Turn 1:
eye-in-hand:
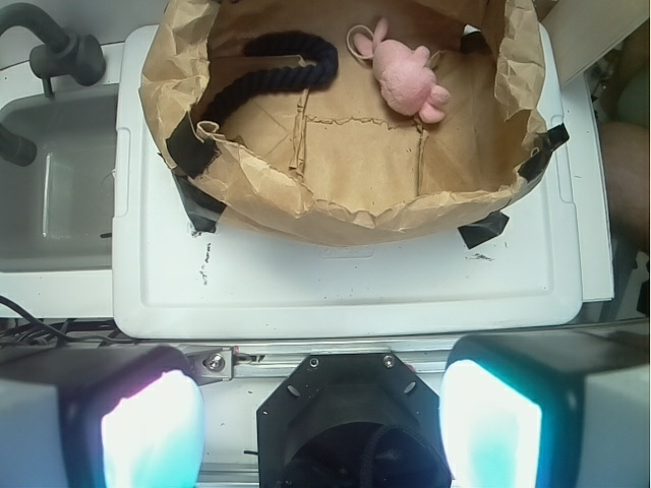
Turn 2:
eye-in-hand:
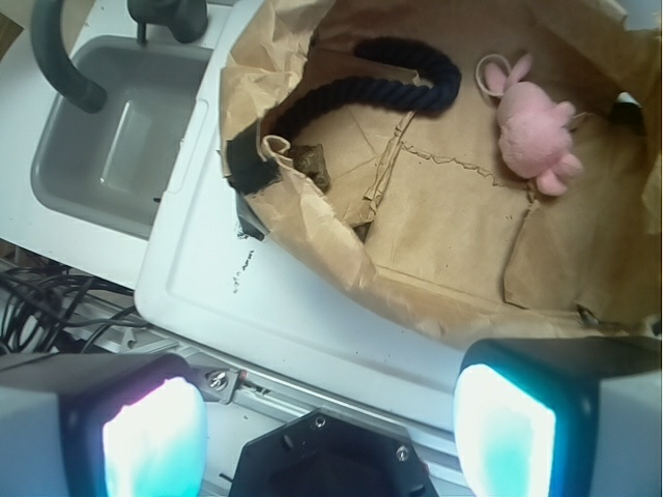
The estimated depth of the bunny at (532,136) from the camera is 21.0 centimetres.
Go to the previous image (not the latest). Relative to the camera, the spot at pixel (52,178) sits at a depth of 33.7 centimetres.
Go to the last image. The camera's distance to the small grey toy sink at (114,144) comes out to 34.2 centimetres.
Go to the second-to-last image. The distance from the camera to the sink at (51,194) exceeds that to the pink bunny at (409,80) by 7.6 centimetres.
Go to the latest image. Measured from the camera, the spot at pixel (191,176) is 28.1 centimetres away.
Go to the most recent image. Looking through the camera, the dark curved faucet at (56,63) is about 20.1 centimetres away.
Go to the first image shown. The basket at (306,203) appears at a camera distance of 16.1 centimetres.
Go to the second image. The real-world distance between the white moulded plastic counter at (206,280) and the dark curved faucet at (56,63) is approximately 17.9 centimetres.
